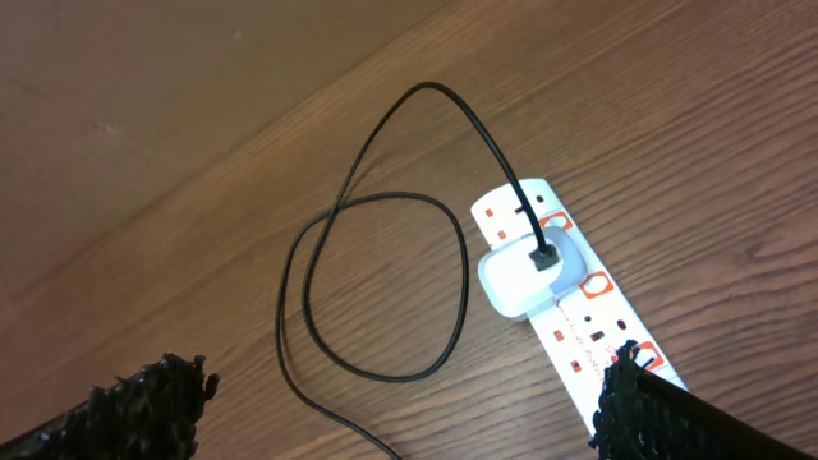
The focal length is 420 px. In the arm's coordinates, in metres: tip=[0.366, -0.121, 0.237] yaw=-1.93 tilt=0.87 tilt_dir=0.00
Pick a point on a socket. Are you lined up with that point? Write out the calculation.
Socket: at (601, 325)
Spot straight below the gripper: (534, 387)
Gap right in the picture ≈ 0.051 m
Gap up in the picture ≈ 0.041 m
Picture right, in the arm's axes = (cos(yaw), sin(yaw)) = (cos(-1.93), sin(-1.93)) = (-0.352, -0.936)
Picture up, in the arm's axes = (-sin(yaw), cos(yaw)) = (0.936, -0.352)
Move = gap right · picture right + gap up · picture up = 0.051 · (-0.352, -0.936) + 0.041 · (0.936, -0.352) = (0.020, -0.062) m
New position = tip + move = (0.366, -0.121) + (0.020, -0.062) = (0.386, -0.183) m
Length of the move = √(0.020² + (-0.062)²) = 0.065 m
Lined up (within 0.02 m)? 0.065 ≥ 0.02, so no
